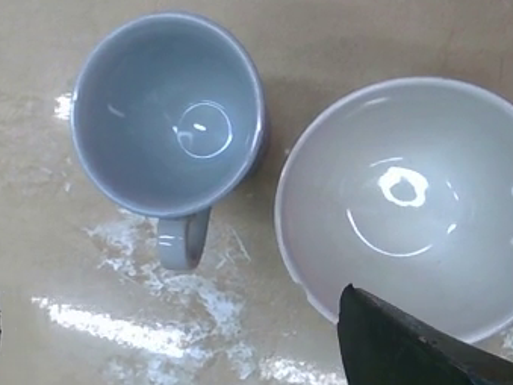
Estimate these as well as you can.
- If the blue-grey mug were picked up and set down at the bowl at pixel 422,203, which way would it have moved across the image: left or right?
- right
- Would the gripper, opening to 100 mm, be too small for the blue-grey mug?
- nope
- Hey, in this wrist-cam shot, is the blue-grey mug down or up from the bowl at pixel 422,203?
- up
